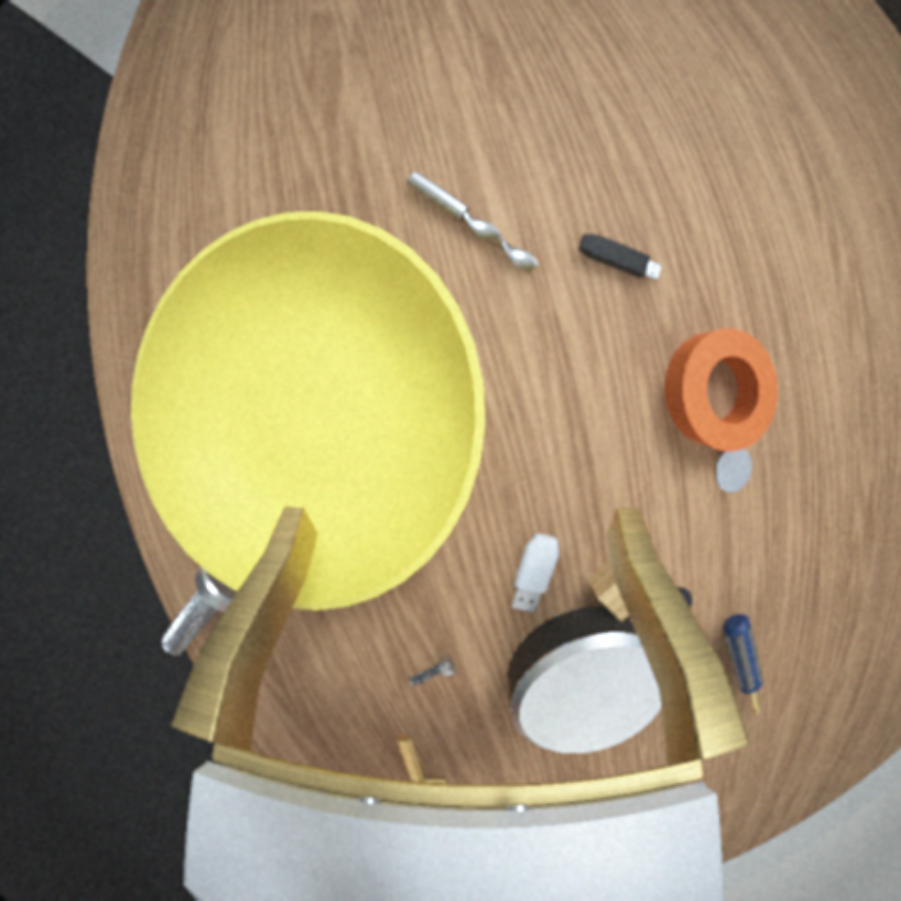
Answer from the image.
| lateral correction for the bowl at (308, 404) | left |
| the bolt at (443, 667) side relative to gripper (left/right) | left |
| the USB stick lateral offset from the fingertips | 3.2 cm right |
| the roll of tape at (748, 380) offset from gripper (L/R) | 13.9 cm right |
